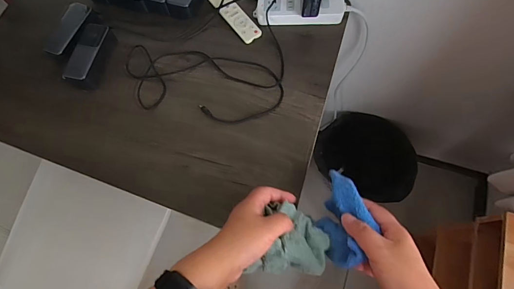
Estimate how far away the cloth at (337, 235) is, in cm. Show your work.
Opposite edges: (331, 170), (355, 267)
Real size ≈ 12.7 cm
Apparent size = sqrt((355 - 331)^2 + (267 - 170)^2) = 100 px
Focal length ≈ 320 px
Distance from the camera = focal length * real size / apparent size = 320 * 12.7 / 100 = 40.6 cm
